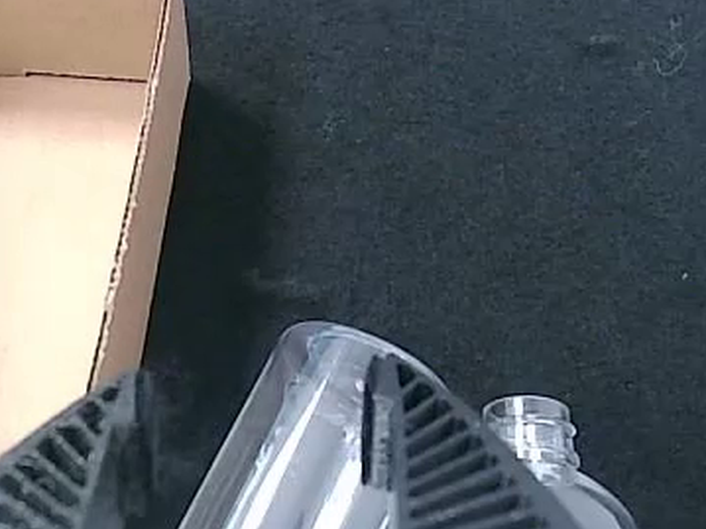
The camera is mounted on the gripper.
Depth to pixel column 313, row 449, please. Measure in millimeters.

I'd estimate 196 millimeters.

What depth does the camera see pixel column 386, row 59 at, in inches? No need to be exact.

11 inches.

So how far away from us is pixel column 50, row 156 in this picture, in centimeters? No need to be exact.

It's about 24 centimeters away.

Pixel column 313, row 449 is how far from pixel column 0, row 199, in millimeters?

Approximately 113 millimeters.

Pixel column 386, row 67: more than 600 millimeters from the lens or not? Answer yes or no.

no

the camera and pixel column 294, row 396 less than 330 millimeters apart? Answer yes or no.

yes

